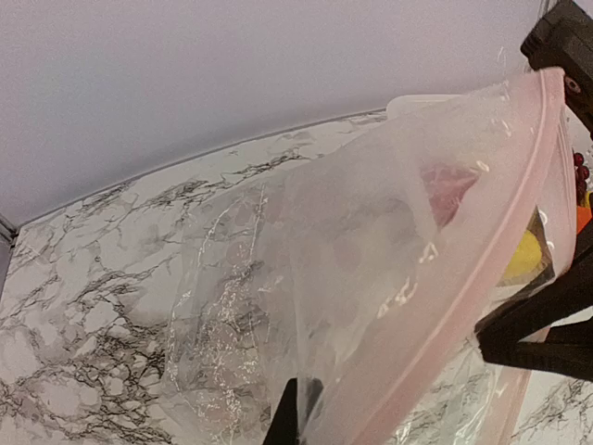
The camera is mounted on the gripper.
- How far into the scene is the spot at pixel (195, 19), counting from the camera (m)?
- 0.343 metres
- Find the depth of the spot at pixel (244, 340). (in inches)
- 12.0 inches
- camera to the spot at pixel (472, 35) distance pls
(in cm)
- 43.5 centimetres
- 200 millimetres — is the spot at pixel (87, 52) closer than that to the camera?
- no
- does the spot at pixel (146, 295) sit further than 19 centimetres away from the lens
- yes
